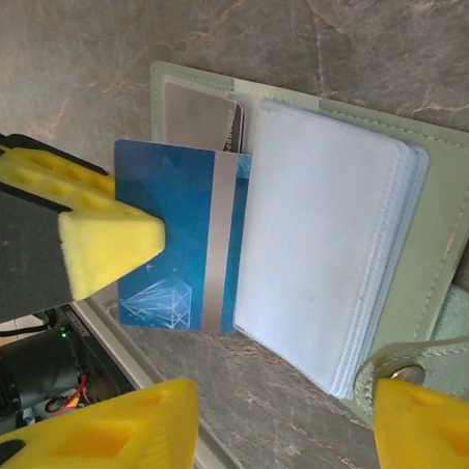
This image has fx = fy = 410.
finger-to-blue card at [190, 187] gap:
9.4 cm
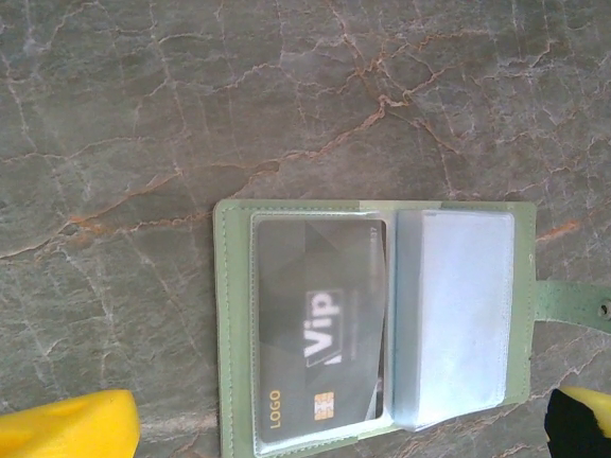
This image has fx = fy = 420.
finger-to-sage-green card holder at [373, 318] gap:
8.0 cm
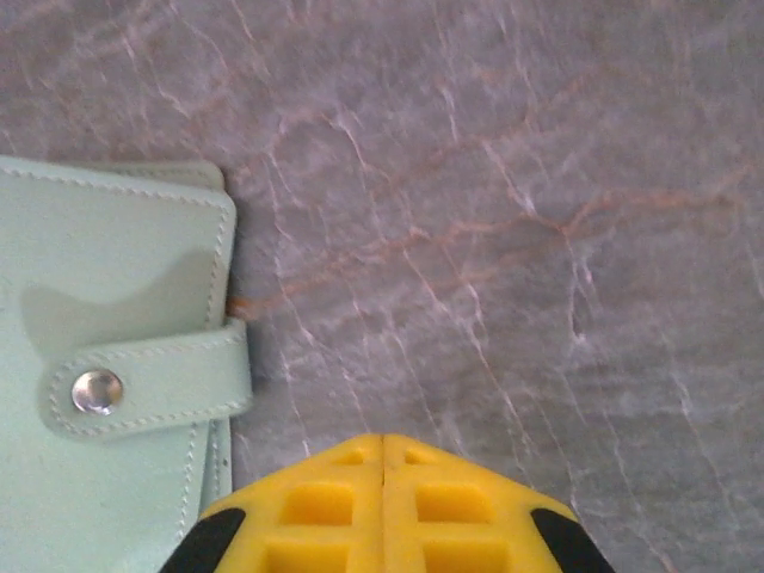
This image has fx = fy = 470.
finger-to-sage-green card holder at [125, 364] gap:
6.5 cm
